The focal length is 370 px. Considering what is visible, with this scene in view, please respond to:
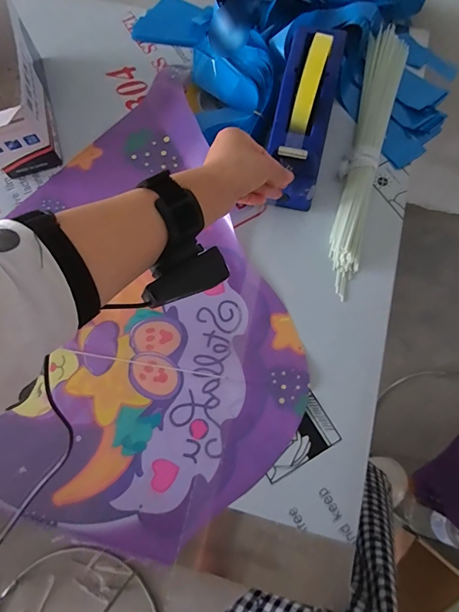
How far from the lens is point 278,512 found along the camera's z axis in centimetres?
38.4

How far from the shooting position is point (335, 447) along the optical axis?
1.314 ft

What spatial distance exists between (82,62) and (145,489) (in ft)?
2.04

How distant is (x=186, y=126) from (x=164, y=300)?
0.34m

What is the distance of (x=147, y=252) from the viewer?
0.27m

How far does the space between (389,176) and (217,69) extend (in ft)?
0.91

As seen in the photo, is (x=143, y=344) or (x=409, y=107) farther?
(x=409, y=107)

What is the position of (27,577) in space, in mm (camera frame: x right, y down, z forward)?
(-426, 572, 777)

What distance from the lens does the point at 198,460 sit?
1.314 feet

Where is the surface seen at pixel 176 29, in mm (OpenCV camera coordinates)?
(-84, -439, 587)

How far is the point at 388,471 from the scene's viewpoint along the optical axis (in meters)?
0.79

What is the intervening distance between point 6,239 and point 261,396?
0.30 meters

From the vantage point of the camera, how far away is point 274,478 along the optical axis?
0.39m

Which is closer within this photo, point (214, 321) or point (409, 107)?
point (214, 321)

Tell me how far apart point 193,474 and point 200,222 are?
0.27 m

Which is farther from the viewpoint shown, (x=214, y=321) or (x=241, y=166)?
(x=214, y=321)

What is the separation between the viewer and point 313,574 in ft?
1.22

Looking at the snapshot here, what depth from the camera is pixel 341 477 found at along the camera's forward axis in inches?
15.47

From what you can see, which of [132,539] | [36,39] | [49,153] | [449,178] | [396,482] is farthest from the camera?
[449,178]

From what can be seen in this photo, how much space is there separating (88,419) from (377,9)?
69.3 cm

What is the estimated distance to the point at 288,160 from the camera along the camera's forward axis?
40.5 cm

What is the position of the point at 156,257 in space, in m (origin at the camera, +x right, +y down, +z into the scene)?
(-0.056, -0.037, 0.282)

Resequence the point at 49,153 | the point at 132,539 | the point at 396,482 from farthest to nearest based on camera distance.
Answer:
1. the point at 396,482
2. the point at 49,153
3. the point at 132,539
